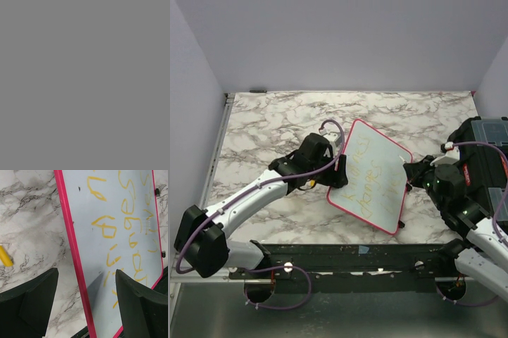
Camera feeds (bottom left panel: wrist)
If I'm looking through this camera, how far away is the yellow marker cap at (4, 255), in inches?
10.1
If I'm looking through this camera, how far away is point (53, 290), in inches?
5.2
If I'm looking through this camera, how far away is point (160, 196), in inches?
13.9
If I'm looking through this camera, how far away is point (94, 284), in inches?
5.9
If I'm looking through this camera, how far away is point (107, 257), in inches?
6.7
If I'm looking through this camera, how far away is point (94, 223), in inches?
6.1
